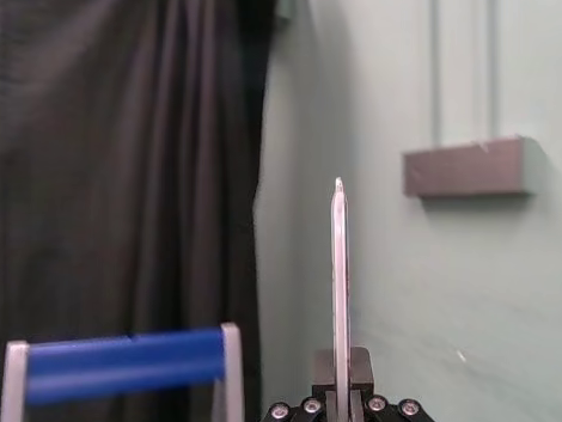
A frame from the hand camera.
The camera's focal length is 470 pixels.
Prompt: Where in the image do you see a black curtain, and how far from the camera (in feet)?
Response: (79, 136), 4 feet

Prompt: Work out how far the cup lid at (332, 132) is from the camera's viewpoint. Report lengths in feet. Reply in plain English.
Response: This photo doesn't show any cup lid.

